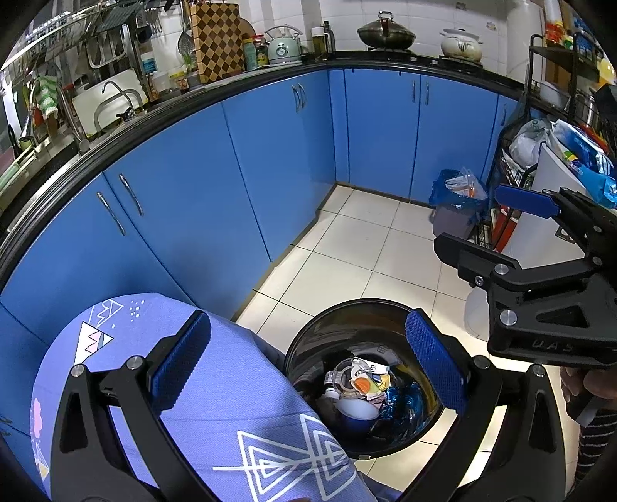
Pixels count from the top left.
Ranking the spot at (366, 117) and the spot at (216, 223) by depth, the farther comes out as the spot at (366, 117).
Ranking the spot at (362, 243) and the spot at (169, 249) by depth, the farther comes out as the spot at (362, 243).
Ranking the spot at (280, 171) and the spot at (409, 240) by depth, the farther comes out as the spot at (409, 240).
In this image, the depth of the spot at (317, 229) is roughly 122.9 centimetres.
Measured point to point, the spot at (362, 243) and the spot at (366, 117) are 64.3 centimetres apart.
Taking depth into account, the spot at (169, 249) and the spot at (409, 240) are 103.1 centimetres apart.
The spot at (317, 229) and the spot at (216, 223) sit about 64.0 centimetres from each other.
